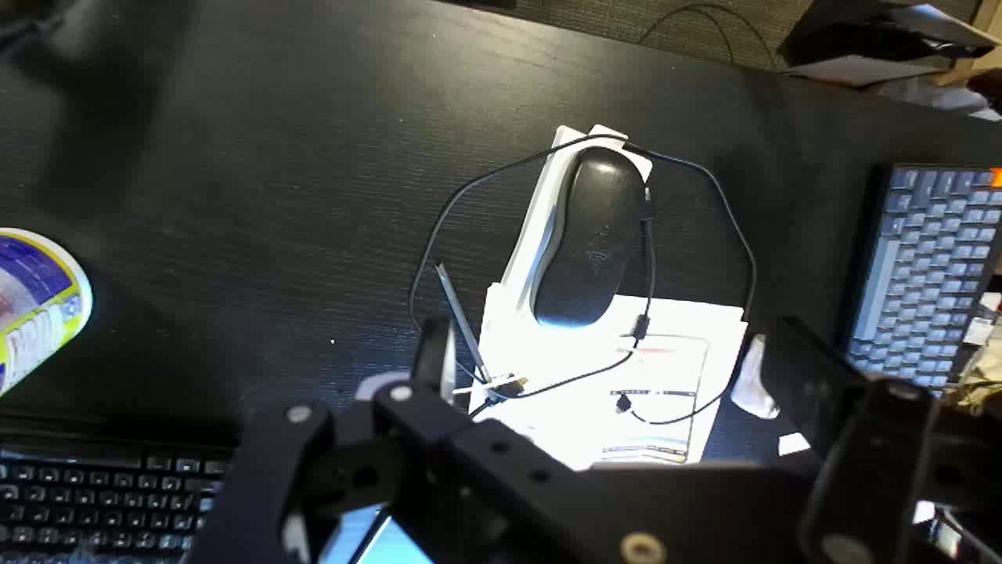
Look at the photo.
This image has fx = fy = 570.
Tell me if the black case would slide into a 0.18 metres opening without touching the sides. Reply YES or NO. YES
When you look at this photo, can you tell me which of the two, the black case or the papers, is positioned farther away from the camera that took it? In this photo, of the black case and the papers, the more distant one is the papers.
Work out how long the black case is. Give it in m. The longest visible dimension of the black case is 0.157 metres.
